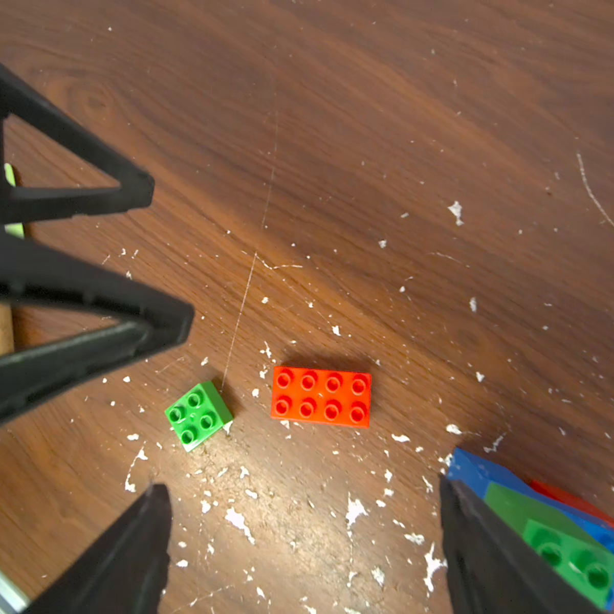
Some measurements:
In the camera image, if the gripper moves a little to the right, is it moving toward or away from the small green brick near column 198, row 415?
Away from.
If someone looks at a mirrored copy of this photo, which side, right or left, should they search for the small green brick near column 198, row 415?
Right.
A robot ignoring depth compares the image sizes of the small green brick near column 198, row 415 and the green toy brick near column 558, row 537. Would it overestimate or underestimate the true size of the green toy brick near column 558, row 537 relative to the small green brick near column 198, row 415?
Overestimate.
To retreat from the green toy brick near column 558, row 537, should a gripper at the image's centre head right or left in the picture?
Left.
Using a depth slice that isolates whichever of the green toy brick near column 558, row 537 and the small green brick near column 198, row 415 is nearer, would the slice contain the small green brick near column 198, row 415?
No.
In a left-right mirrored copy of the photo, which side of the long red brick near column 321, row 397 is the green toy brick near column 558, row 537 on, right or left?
Left.
